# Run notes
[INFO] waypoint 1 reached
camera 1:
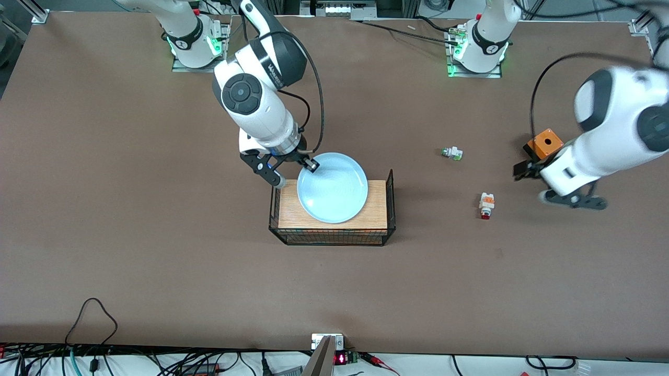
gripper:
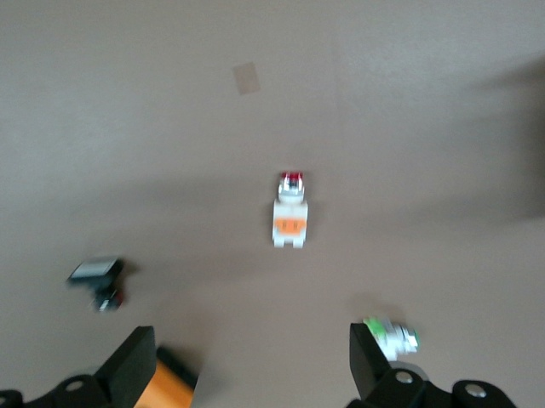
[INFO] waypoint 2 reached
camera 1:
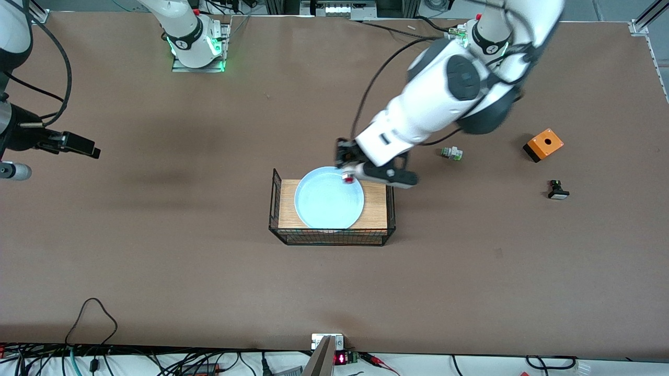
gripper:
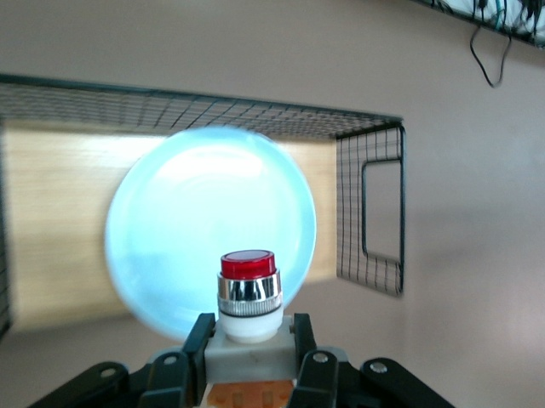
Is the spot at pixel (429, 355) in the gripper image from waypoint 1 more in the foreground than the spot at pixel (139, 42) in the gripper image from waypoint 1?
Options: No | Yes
No
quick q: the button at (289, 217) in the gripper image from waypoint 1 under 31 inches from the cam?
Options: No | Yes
Yes
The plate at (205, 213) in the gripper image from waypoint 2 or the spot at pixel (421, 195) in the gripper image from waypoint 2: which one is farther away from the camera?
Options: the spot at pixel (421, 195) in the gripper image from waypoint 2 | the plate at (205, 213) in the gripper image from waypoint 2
the spot at pixel (421, 195) in the gripper image from waypoint 2
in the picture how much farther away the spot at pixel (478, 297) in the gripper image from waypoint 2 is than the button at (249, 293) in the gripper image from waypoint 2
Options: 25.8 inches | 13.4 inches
25.8 inches
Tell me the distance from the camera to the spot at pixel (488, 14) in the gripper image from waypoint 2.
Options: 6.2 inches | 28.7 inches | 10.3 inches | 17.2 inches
28.7 inches
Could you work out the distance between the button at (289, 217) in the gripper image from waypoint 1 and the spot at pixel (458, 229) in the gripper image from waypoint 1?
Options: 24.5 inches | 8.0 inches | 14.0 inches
8.0 inches
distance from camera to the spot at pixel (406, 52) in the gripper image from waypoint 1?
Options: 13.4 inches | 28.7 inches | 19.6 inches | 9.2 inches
13.4 inches
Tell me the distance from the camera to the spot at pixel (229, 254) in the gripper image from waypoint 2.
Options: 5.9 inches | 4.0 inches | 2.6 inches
5.9 inches
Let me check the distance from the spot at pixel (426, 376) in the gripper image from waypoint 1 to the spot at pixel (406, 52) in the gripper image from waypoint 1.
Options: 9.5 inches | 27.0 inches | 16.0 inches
16.0 inches
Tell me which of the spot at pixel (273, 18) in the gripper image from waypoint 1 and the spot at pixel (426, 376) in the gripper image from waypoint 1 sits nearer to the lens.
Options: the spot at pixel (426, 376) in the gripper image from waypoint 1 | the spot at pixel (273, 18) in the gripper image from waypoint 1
the spot at pixel (273, 18) in the gripper image from waypoint 1
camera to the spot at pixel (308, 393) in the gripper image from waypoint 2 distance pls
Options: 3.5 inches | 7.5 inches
3.5 inches
